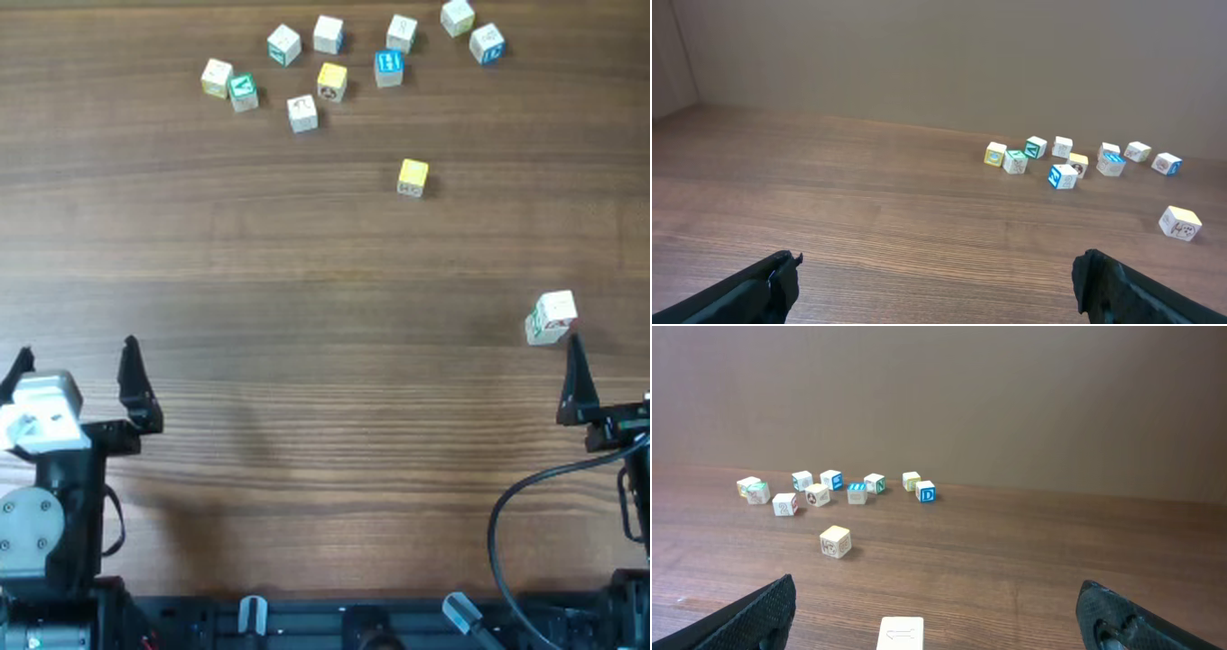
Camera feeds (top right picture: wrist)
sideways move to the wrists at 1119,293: Right by 1.9 inches.
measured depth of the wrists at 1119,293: 2.9 inches.
